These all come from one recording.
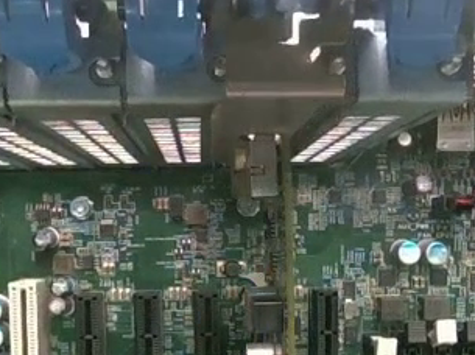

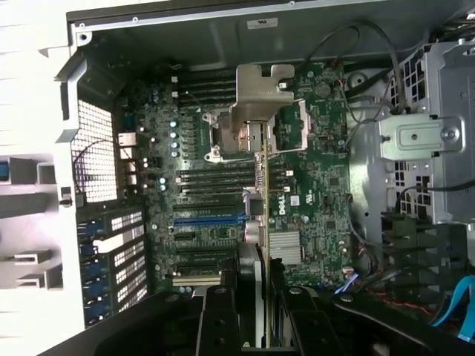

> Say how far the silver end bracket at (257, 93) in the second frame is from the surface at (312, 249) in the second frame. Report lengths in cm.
31.6 cm.
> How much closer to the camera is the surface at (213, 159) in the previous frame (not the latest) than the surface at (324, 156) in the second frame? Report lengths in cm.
20.2 cm.
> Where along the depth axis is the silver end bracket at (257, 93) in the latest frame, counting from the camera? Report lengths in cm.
12.6 cm.
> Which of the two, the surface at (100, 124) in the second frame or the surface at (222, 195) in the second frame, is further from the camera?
The surface at (222, 195) in the second frame.
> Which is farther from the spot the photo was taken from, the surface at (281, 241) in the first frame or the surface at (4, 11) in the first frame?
The surface at (281, 241) in the first frame.
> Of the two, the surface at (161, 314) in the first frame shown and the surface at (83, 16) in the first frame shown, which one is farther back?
The surface at (161, 314) in the first frame shown.
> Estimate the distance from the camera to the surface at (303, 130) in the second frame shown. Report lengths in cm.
34.5 cm.
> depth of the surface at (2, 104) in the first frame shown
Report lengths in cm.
10.9 cm.
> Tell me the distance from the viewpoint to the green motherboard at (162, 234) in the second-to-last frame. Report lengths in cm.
21.5 cm.
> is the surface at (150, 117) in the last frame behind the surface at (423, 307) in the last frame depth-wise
Yep.
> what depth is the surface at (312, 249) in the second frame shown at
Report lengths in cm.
39.8 cm.
